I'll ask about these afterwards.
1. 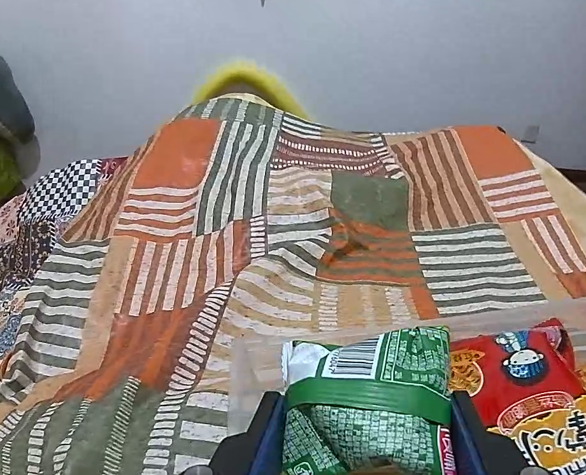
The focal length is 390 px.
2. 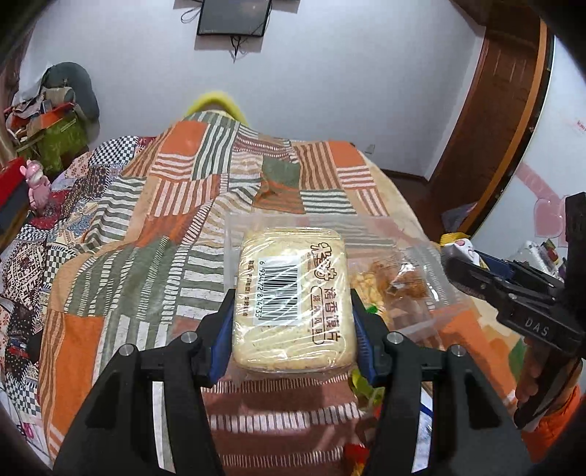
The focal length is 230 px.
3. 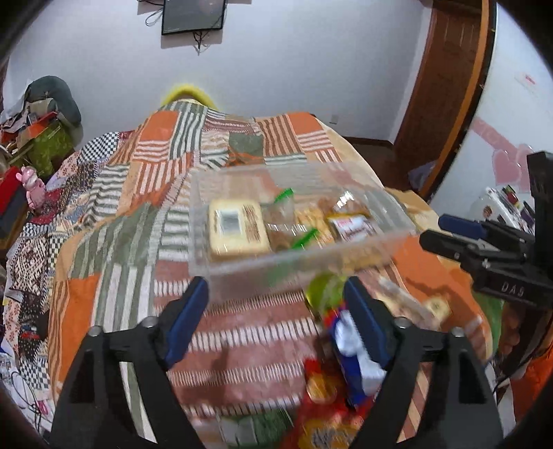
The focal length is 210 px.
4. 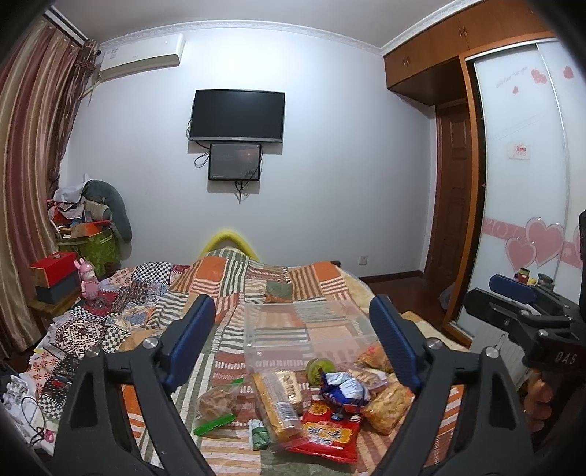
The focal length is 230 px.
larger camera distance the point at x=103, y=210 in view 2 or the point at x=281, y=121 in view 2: point at x=281, y=121 in view 2
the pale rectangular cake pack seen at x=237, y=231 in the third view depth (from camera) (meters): 0.20
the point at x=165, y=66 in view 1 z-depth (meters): 1.29
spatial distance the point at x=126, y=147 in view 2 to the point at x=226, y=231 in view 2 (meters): 0.84
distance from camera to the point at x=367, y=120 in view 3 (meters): 1.84
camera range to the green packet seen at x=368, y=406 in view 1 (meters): 0.09
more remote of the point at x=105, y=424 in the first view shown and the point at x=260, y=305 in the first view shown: point at x=260, y=305 in the first view shown
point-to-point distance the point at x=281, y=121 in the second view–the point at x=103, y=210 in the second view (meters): 1.35
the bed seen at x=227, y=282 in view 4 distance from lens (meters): 0.87
